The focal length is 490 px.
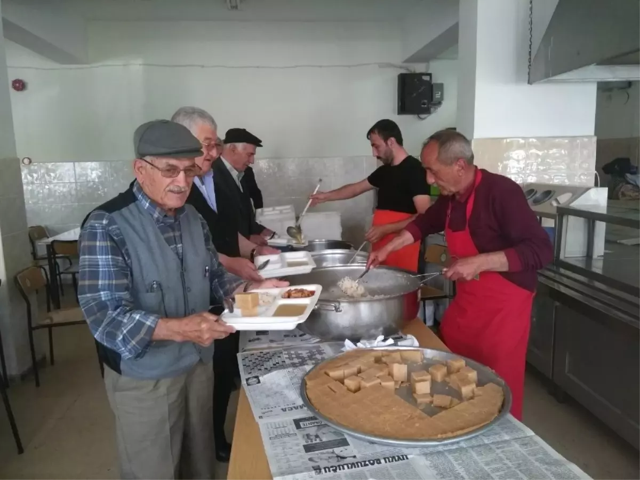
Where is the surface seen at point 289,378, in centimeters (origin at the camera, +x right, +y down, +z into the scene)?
(-8, 39, 137)

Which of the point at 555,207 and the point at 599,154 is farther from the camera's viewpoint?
the point at 599,154

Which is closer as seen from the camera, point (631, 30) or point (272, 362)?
point (272, 362)

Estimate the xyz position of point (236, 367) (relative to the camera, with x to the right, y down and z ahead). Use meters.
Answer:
(-0.45, 0.69, 2.65)

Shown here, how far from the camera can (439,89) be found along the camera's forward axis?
5.53 metres

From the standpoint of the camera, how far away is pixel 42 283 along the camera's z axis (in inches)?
129

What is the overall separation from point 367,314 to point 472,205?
69 centimetres

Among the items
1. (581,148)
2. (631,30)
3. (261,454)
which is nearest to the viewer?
(261,454)

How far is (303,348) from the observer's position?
63.0 inches

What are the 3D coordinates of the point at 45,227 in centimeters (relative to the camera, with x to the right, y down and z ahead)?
(-312, -14, 558)

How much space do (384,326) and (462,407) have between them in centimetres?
46

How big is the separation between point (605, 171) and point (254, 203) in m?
3.72

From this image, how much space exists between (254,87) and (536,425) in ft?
14.2

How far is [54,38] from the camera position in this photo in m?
4.65

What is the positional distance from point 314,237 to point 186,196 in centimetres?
319

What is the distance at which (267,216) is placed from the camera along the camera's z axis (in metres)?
4.19

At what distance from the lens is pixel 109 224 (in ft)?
4.41

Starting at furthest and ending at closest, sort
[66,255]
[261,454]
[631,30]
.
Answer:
1. [66,255]
2. [631,30]
3. [261,454]

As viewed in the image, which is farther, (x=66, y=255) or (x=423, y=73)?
(x=423, y=73)

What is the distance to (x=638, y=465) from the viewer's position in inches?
91.7

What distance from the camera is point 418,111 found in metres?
5.46

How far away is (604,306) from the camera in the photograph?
2408mm

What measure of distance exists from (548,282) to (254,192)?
3.10m
